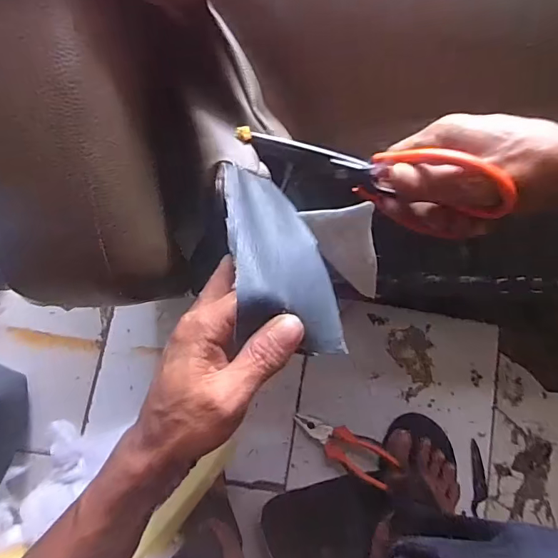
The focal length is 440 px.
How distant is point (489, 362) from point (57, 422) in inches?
25.18

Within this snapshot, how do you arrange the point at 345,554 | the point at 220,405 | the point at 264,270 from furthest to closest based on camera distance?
the point at 345,554 → the point at 264,270 → the point at 220,405

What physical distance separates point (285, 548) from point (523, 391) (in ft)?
1.395

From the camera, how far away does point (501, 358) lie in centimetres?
69.3

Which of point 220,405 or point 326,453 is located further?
point 326,453

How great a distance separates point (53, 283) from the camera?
294 millimetres

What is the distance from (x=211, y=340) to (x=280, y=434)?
43.6 centimetres

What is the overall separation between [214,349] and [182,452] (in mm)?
59

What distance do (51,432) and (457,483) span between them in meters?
0.583

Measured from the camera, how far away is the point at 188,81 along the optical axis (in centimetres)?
37.0

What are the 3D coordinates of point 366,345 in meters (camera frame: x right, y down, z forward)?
(0.134, 0.102, 0.682)

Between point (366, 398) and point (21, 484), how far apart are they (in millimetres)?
495

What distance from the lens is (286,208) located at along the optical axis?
0.312 metres

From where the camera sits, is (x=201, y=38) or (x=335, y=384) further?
(x=335, y=384)

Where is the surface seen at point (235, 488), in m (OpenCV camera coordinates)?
(-0.063, 0.299, 0.634)

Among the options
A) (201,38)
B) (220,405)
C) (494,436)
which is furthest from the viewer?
(494,436)

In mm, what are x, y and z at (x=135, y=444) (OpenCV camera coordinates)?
(-85, 98, 264)

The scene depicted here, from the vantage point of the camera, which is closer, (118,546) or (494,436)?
(118,546)

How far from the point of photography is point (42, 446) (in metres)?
0.619

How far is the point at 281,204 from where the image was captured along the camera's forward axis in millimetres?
313

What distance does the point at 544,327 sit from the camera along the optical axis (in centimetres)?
69.4

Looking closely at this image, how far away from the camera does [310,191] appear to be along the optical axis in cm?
41.0

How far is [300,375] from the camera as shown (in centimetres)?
66.4
